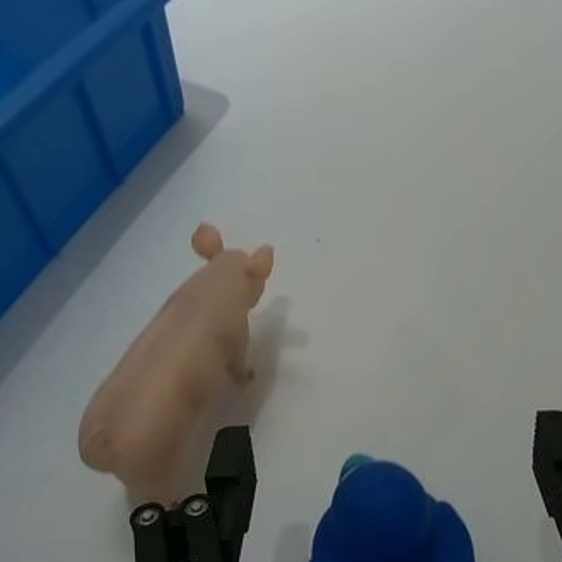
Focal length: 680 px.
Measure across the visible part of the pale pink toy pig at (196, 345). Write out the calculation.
Physical size ≈ 8.5 cm
Edge pixels: (115, 477), (258, 246)
Size in pixels = √((258 - 115)² + (477 - 246)²) = 272 px
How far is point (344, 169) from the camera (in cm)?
31.9
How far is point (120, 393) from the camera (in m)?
0.184
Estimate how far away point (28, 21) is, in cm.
33.4
